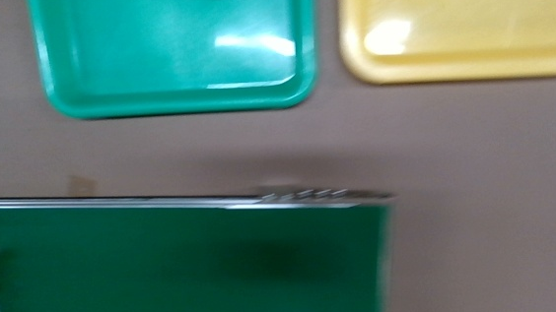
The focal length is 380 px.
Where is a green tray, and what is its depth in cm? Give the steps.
Position in the image: (168, 42)
Endpoints: (34, 36), (314, 36)
Apparent span = 314 - 34 = 280 px
Real span ≈ 25.3 cm
Distance = focal length · real span / apparent span = 380 · 25.3 / 280 = 34.3 cm
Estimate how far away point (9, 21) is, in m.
0.364
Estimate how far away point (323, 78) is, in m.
0.361
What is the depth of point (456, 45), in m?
0.348
